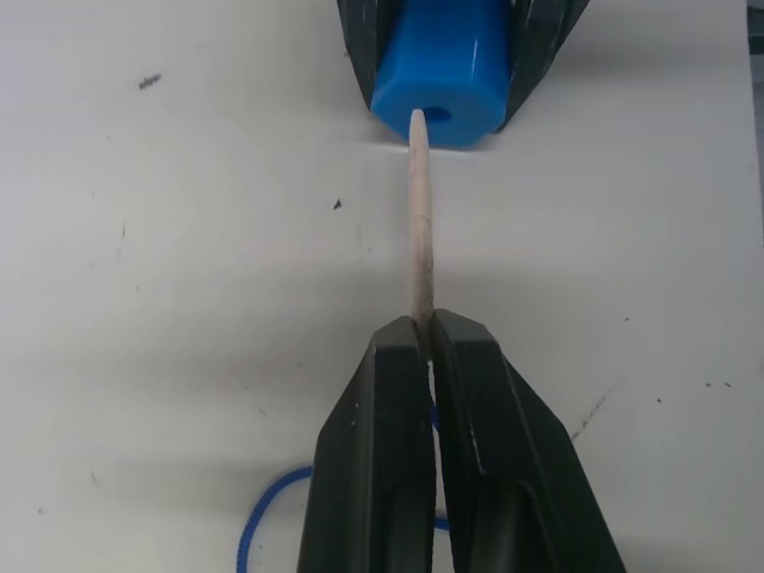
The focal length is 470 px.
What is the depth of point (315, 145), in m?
0.137
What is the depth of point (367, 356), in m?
0.076
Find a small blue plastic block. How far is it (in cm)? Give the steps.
Position in the image: (444, 68)
Edge pixels: (377, 74), (509, 74)
Apparent span = 509 - 377 = 132 px
Real span: about 3.1 cm
Distance from the camera = focal length * real span / apparent span = 470 * 3.1 / 132 = 11.0 cm
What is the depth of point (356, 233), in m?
0.131
